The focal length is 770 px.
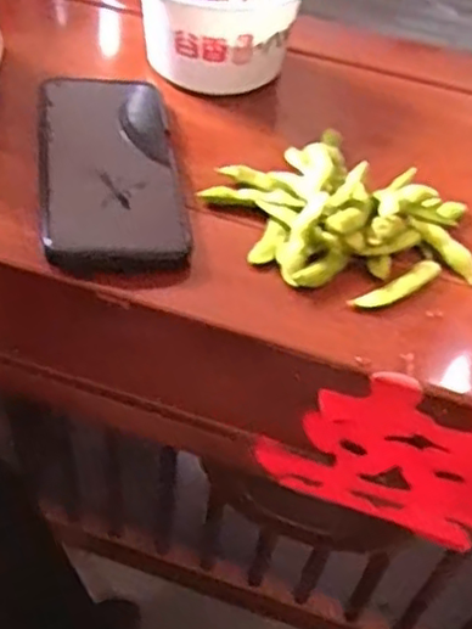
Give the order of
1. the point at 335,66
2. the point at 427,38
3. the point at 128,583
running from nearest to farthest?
the point at 335,66, the point at 427,38, the point at 128,583

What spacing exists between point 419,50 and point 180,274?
1.006ft

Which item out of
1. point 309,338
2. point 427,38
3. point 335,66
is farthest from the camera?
point 427,38

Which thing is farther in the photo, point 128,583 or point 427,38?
point 128,583

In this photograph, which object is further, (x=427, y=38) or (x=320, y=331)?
(x=427, y=38)

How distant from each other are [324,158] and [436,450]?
0.178 m

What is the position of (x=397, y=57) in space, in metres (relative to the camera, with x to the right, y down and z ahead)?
(0.117, -0.187, 0.584)

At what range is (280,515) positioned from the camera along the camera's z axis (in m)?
0.825

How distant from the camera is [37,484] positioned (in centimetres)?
99.2

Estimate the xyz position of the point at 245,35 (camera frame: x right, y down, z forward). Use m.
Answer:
(0.005, -0.170, 0.485)

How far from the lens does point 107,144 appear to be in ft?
1.851

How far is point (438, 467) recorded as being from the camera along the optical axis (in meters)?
0.428

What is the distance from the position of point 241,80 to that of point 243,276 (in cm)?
16.8

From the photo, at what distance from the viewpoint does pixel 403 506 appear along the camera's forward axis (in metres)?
0.474

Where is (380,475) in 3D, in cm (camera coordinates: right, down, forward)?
(8.5, 9.5, 45.8)

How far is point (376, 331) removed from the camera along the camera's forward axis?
39.3 cm

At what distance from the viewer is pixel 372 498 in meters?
0.478

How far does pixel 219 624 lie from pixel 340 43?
73.8 cm

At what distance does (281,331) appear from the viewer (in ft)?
1.266

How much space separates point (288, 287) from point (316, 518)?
47.6 cm

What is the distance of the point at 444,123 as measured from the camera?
539 mm

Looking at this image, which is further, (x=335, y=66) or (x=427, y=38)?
(x=427, y=38)

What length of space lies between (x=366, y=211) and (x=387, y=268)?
0.032 metres
